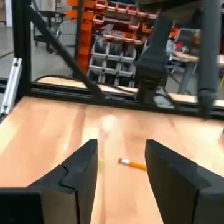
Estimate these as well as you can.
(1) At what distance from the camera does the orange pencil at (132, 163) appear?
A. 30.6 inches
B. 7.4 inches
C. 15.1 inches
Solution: C
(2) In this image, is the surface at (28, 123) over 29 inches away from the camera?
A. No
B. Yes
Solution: A
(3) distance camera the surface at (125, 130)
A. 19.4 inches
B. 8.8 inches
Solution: A
